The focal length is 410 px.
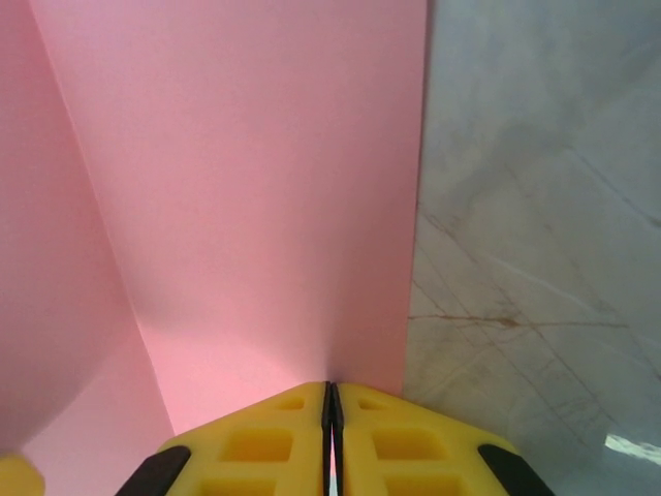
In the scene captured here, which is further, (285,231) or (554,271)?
(285,231)

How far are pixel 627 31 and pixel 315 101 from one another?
0.126 feet

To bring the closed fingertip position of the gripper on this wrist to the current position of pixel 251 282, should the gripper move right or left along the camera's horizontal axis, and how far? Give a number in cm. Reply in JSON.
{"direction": "left", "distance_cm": 1.8}

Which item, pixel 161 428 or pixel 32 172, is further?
pixel 161 428

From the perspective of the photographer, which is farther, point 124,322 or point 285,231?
point 124,322

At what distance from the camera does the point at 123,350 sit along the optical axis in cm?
11.9

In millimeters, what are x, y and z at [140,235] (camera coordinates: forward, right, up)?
(104, -47, 4)

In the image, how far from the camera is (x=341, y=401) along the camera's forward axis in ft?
0.26

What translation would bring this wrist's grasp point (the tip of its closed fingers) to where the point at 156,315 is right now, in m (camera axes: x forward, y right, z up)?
(0.026, -0.051, 0.016)

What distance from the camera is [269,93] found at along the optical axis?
65mm

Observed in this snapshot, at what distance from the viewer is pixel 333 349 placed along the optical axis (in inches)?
3.37

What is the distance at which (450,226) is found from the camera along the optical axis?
59mm

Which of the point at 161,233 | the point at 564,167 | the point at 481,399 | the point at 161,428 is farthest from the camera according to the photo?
the point at 161,428

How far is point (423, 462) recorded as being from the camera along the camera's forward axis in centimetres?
5.9

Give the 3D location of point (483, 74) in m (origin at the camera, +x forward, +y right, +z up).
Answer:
(0.048, 0.019, 0.021)

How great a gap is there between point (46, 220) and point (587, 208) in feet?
0.35

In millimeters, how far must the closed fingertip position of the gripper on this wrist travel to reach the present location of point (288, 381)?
13

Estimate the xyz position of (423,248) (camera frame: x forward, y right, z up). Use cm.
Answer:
(6.4, 1.5, 0.0)

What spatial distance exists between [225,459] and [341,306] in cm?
3.3

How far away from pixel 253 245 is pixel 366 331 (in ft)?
0.09

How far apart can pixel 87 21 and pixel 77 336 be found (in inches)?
2.93

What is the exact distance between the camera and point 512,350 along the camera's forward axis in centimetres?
6.3

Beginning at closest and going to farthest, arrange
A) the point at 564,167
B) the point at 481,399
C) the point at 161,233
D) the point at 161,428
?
the point at 564,167
the point at 481,399
the point at 161,233
the point at 161,428

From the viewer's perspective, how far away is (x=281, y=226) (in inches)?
3.04

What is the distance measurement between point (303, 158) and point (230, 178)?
1.8 centimetres

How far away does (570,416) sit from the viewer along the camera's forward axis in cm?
6.2

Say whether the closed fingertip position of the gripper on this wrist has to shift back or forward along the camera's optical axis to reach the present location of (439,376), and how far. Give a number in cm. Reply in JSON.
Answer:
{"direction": "back", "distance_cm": 1.9}
